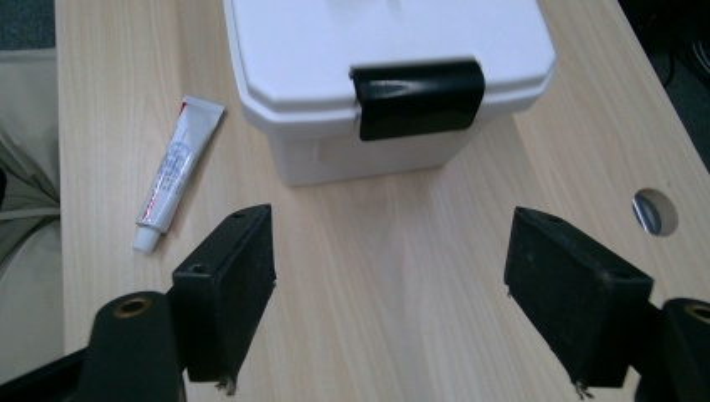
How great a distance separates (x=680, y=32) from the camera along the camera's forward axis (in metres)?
1.287

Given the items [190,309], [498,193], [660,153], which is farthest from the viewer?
[660,153]

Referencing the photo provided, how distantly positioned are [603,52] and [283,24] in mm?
397

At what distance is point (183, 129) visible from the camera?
0.970ft

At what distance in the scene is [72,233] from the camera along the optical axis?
10.78 inches

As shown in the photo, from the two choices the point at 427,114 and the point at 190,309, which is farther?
the point at 427,114

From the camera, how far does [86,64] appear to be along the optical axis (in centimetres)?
31.5

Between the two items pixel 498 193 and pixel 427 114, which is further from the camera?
pixel 498 193

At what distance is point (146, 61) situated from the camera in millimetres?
325

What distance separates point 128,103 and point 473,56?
0.931 feet

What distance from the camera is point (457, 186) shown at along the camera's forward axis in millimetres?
334

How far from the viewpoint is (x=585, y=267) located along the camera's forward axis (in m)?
0.070

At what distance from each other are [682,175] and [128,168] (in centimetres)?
53.3

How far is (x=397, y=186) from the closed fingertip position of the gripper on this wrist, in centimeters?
21.5

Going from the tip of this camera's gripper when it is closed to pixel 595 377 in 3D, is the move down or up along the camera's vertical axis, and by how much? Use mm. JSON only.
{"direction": "down", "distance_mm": 28}

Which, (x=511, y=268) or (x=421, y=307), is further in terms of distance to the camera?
(x=421, y=307)

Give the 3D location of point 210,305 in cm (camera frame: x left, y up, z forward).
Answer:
(2.6, -1.9, 6.6)

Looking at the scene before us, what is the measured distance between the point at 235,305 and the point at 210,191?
0.246 metres

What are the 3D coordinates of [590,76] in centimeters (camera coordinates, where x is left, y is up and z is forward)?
(-25.8, 13.7, 39.6)

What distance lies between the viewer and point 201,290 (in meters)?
0.065

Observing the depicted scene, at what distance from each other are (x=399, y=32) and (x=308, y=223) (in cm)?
16.7

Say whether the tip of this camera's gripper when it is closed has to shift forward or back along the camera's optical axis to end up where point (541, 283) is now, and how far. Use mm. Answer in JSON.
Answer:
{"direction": "back", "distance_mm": 28}

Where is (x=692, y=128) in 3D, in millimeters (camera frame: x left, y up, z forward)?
(-1240, 267, 1328)

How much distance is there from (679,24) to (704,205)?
131.7 cm

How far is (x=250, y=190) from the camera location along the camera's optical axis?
30.4cm

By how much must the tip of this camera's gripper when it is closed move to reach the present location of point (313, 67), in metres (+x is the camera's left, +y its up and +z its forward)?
(0.029, 0.072, 0.065)

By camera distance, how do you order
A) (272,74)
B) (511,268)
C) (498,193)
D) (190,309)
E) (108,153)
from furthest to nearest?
1. (498,193)
2. (108,153)
3. (272,74)
4. (511,268)
5. (190,309)
